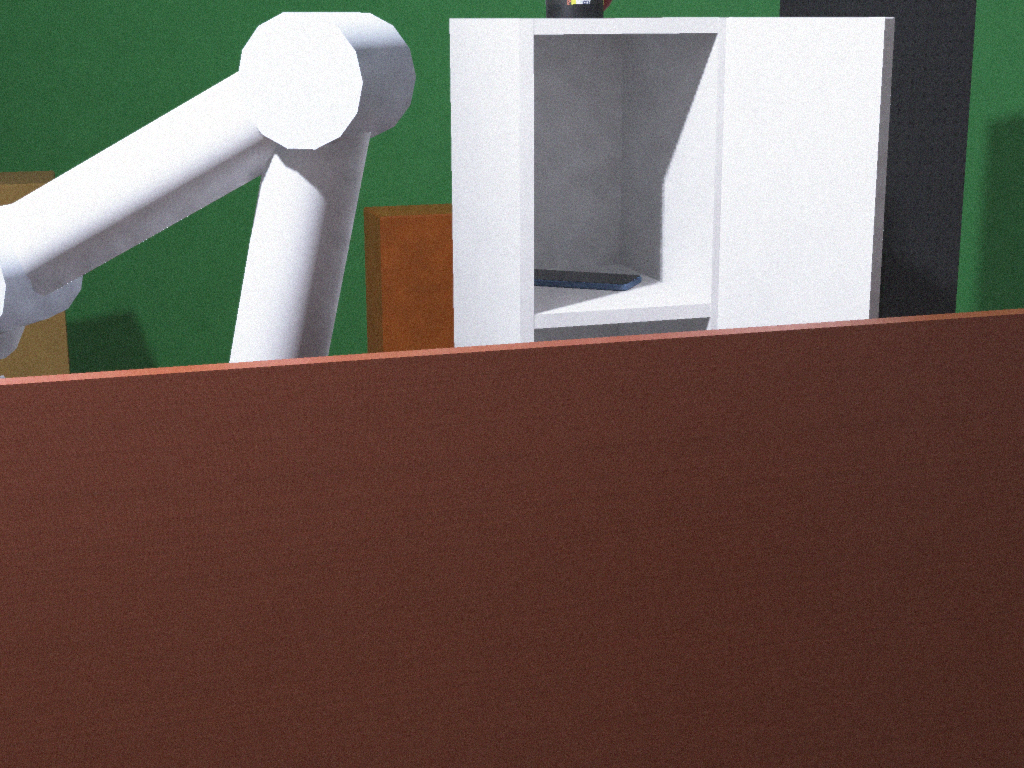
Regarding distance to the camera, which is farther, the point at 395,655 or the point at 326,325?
the point at 326,325

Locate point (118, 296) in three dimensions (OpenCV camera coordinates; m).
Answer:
(-1.274, -0.283, 4.808)

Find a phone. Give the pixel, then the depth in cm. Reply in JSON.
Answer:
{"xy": [585, 280], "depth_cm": 175.7}

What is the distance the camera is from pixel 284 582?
1.10 m

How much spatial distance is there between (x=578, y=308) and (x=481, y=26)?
334 millimetres

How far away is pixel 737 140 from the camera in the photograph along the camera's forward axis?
1597 millimetres

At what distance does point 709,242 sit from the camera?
1649mm

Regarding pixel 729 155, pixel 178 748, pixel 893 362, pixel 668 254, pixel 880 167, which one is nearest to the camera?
pixel 178 748

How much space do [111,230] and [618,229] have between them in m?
0.83

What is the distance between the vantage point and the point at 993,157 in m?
3.92

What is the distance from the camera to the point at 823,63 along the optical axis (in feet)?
4.85

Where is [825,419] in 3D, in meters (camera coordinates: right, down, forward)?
(0.254, 0.029, 1.203)

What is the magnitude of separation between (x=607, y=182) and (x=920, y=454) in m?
0.76

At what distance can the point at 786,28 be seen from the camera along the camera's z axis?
1.51m

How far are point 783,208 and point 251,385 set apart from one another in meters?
0.71

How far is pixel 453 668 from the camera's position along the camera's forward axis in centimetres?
115.8

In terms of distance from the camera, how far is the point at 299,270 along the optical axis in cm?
120.8

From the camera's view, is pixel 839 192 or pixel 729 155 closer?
pixel 839 192
